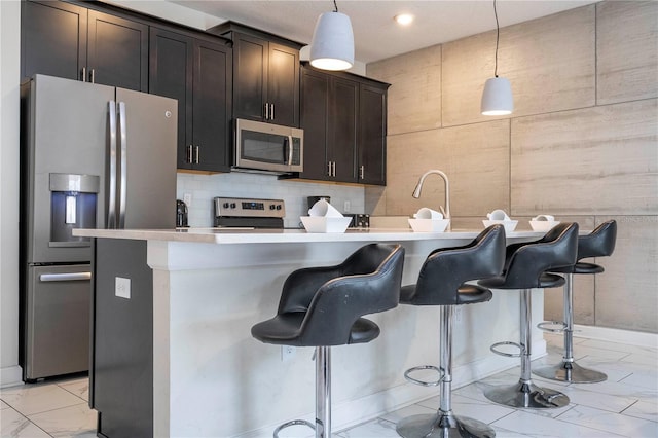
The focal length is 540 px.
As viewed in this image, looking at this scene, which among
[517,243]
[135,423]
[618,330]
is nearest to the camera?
[135,423]

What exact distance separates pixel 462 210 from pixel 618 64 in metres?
1.95

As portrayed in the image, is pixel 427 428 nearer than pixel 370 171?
Yes

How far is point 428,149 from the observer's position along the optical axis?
6035 mm

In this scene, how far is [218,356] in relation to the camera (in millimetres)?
2146

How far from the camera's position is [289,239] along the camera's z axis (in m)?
1.86

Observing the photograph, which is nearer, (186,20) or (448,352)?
(448,352)

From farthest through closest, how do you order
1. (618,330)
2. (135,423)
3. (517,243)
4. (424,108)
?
(424,108)
(618,330)
(517,243)
(135,423)

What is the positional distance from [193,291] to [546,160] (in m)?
4.03

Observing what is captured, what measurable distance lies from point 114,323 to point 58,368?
1331mm

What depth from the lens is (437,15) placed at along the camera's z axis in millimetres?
5074

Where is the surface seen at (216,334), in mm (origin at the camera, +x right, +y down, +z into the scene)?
(-444, 456, 2141)

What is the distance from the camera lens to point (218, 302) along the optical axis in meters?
2.15

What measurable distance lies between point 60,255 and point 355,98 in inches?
146

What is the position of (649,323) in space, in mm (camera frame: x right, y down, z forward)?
(2640, 860, 4477)

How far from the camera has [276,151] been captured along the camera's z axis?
16.9 feet

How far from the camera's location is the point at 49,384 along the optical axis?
331 centimetres

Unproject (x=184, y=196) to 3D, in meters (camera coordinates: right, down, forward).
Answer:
(-1.31, -0.20, 4.93)

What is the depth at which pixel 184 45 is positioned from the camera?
14.7 feet

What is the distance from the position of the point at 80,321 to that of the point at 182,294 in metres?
1.76

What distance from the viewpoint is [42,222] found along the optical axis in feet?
10.8

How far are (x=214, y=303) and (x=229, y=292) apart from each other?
0.08 meters

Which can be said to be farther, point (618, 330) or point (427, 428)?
point (618, 330)
